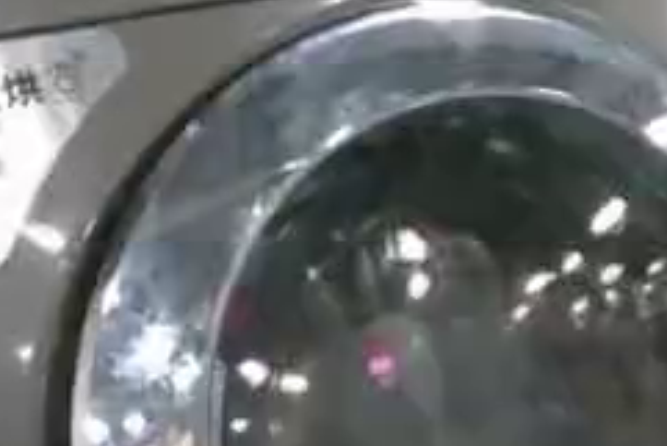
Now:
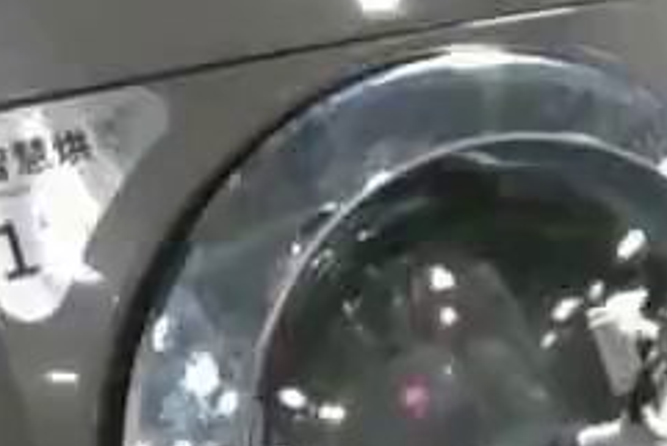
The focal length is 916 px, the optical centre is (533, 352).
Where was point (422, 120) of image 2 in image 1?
[393, 73]
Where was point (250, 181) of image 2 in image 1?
[209, 132]
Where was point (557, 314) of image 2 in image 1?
[532, 284]
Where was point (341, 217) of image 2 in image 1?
[307, 173]
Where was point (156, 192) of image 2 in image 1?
[110, 140]
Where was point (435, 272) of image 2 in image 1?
[406, 236]
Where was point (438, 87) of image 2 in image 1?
[410, 39]
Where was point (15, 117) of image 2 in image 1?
out of view
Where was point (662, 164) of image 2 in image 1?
[646, 128]
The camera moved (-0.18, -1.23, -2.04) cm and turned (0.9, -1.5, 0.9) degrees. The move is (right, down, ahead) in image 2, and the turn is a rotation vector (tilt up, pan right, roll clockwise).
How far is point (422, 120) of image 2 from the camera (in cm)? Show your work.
Match in image 1: (393, 73)
Lens distortion: small
Without the rotation = (393, 73) rotated by (-0.9, 1.5, -0.9) degrees = (414, 92)
Shift in y = 92 - 120 = -28 px
Pixels from centre = 92 - 352 = -260 px
Depth = (focal length * move down - pixels from centre * move ahead) / shift = (916 * (-1.23) - (-260) * (-2.04)) / (-28) = (-1126.68 - 530.4) / (-28) = -1657.08 / (-28) = 59.2 cm
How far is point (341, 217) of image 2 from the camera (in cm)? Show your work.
Match in image 1: (307, 173)
Lens distortion: small
Without the rotation = (307, 173) rotated by (-0.9, 1.5, -0.9) degrees = (330, 192)
Shift in y = 192 - 217 = -25 px
Pixels from centre = 192 - 352 = -160 px
Depth = (focal length * move down - pixels from centre * move ahead) / shift = (916 * (-1.23) - (-160) * (-2.04)) / (-25) = (-1126.68 - 326.4) / (-25) = -1453.08 / (-25) = 58.1 cm
